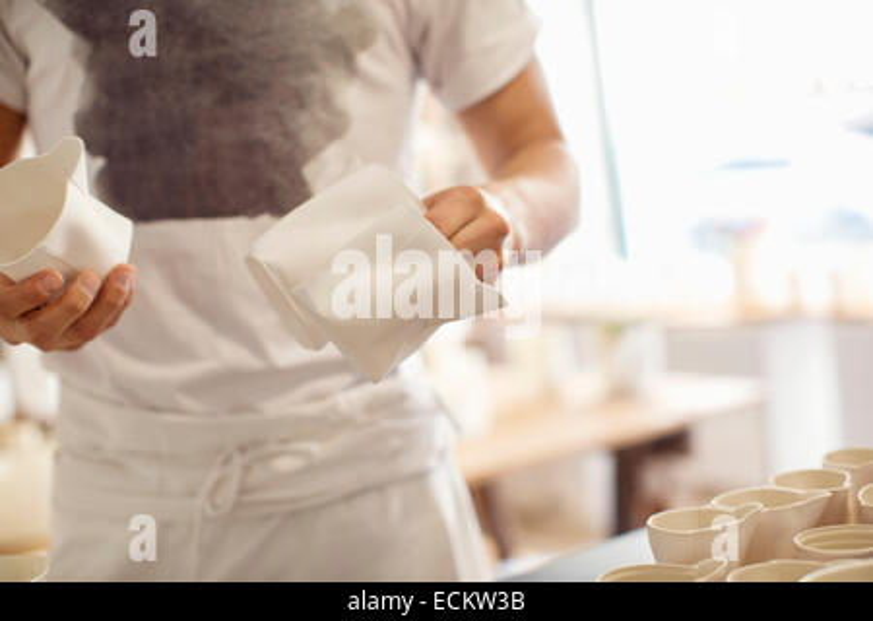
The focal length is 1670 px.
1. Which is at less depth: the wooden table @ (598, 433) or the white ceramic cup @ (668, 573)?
the white ceramic cup
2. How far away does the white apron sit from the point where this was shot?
1.68 meters
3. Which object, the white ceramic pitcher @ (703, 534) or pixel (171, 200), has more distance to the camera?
pixel (171, 200)
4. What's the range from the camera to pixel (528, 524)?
5.44 meters
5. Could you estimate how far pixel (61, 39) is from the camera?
1.57 meters
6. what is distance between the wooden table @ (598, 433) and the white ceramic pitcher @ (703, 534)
2.40 meters
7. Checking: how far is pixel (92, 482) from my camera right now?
1.68 meters
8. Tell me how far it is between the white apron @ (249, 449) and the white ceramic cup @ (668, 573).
0.51 meters
